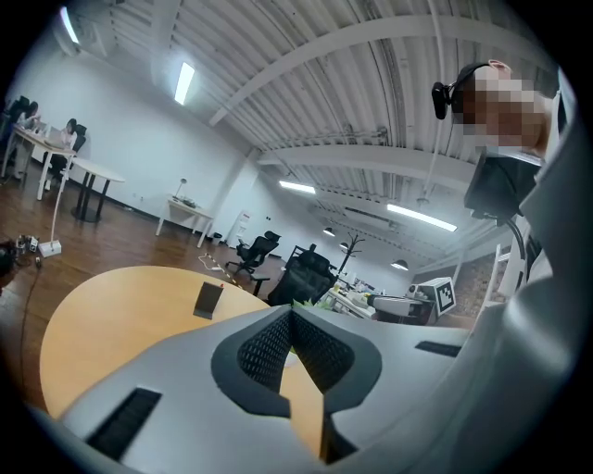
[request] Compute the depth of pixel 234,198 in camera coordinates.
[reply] about 375.0 centimeters
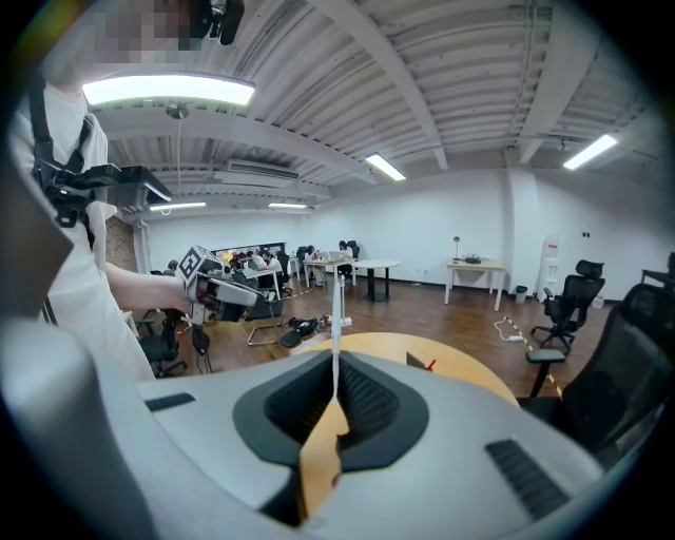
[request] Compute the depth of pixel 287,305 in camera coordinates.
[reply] about 345.4 centimeters
